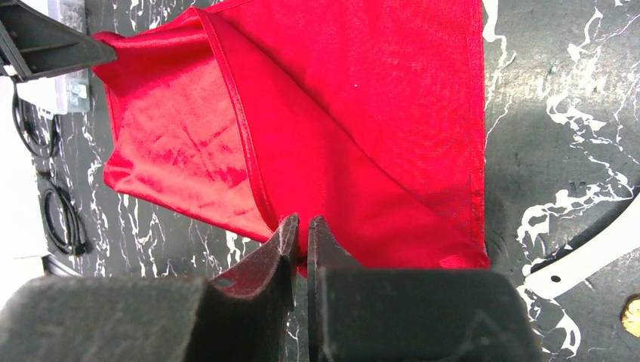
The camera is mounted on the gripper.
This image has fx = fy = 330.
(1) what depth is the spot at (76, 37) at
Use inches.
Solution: 12.8 inches
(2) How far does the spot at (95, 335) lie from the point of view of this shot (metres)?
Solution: 0.030 metres
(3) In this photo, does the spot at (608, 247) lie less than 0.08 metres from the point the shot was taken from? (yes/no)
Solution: no
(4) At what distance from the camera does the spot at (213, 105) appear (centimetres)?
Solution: 34.3 centimetres
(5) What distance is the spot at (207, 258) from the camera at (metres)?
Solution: 0.400 metres
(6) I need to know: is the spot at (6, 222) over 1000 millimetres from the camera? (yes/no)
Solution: no
